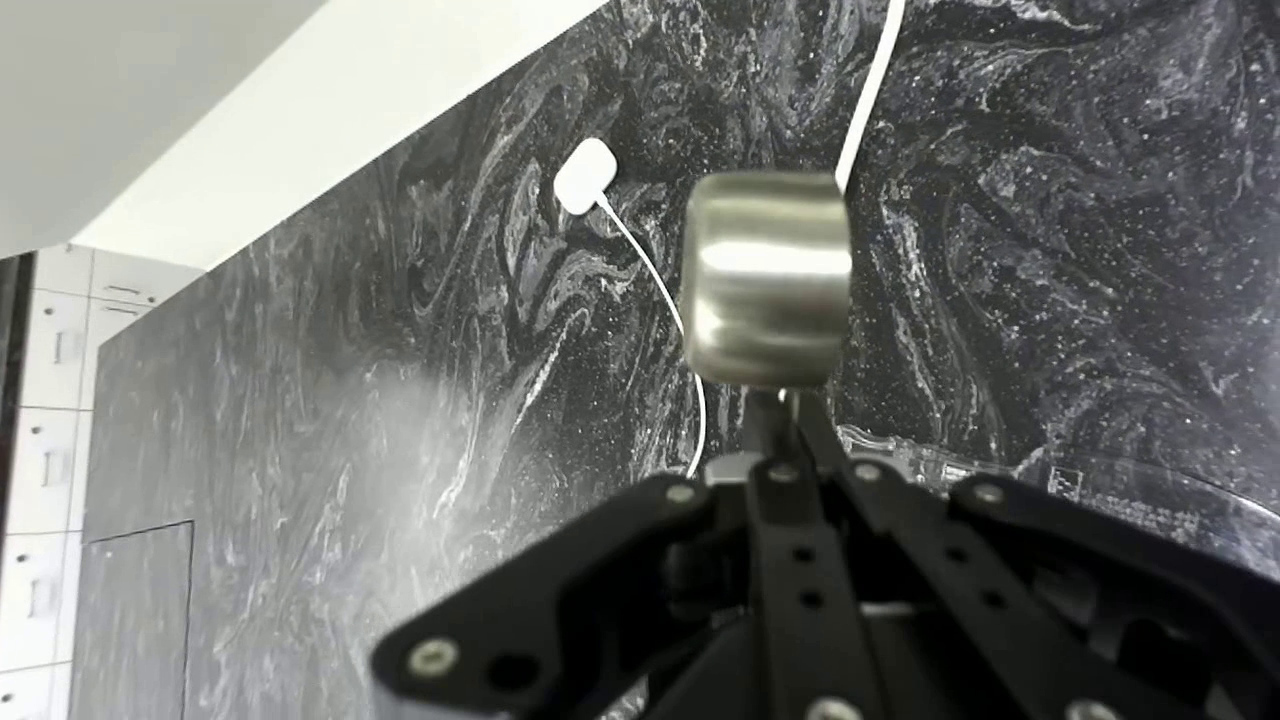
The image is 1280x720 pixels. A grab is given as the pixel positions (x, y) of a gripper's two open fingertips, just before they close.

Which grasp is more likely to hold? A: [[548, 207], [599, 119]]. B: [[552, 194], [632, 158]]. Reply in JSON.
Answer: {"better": "B", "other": "slips"}

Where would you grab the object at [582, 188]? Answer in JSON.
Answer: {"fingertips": [[573, 225], [612, 134]]}

